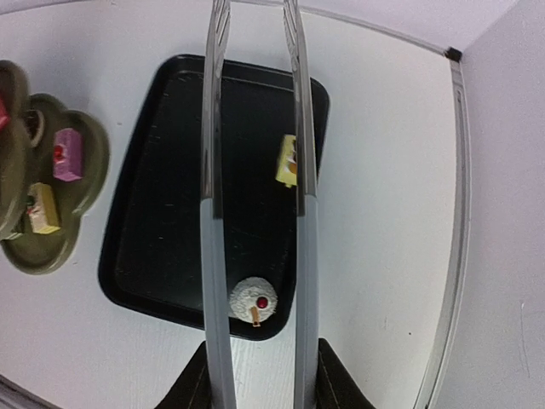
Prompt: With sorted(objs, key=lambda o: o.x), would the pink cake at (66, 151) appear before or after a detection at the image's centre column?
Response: before

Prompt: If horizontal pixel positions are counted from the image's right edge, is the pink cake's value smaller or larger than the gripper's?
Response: larger

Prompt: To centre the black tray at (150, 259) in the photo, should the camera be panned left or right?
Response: left

